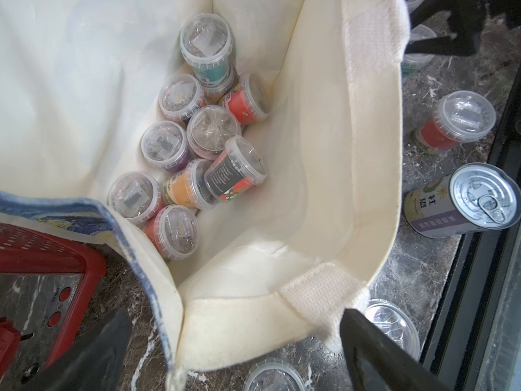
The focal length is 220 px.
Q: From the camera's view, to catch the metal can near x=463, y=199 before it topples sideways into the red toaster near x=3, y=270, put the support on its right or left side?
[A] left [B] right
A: A
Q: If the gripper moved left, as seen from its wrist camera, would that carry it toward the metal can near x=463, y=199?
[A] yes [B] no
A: B
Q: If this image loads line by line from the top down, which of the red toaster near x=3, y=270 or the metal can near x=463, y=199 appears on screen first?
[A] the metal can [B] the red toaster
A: A
